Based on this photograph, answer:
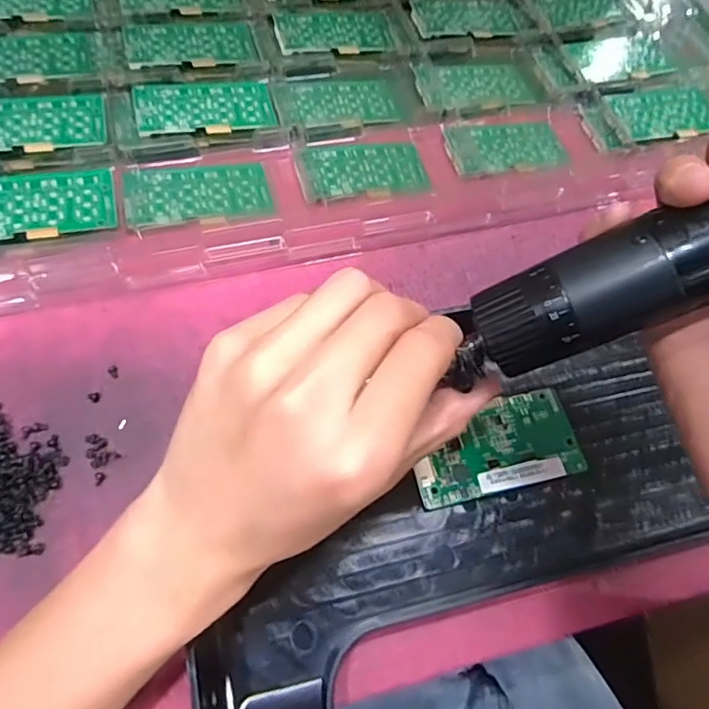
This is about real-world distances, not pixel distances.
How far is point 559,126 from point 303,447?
387 millimetres

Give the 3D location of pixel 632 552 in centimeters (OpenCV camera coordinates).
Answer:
(14.3, 10.0, 31.2)

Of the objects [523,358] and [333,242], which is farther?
[333,242]

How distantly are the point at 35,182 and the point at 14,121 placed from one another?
5.6 cm

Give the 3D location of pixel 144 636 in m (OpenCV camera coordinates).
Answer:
(-0.073, 0.095, 0.205)

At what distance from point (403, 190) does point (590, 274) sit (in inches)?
8.99

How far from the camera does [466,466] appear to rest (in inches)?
12.41

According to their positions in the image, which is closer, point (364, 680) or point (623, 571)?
point (364, 680)

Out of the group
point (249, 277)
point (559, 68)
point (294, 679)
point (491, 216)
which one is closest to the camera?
point (294, 679)

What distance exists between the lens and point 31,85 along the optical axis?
14.51 inches

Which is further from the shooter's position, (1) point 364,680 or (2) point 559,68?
(2) point 559,68

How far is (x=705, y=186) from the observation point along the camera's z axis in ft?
0.57

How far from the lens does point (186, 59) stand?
39.7 centimetres

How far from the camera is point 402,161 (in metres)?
0.40

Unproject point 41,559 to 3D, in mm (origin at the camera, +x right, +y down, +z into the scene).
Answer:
(-152, 97, 282)

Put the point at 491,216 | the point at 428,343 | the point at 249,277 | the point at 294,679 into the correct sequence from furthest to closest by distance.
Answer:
1. the point at 491,216
2. the point at 249,277
3. the point at 294,679
4. the point at 428,343

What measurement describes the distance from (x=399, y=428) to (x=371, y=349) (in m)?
0.03

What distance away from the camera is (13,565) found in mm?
279

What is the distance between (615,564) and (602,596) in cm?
1.7

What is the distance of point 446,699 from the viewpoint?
0.46 m

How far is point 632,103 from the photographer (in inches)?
16.91

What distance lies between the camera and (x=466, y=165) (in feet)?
1.31

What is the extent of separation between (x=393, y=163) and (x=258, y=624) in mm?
300
